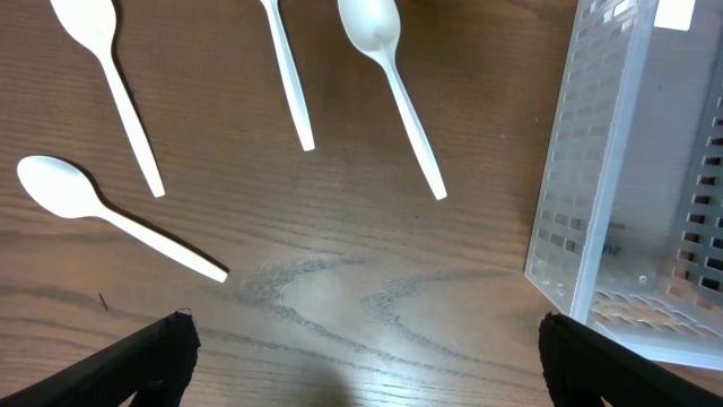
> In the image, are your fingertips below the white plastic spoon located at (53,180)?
Yes
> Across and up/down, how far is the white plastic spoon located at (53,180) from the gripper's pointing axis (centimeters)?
22.4 cm to the left, 2.8 cm down
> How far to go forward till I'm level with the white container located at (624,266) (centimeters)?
15.5 cm
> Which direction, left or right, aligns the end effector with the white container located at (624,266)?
Right
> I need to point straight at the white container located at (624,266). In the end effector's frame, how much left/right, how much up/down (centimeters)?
19.6 cm to the right, 9.0 cm down
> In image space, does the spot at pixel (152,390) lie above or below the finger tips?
Below
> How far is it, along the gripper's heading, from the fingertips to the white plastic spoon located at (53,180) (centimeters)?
17.2 cm
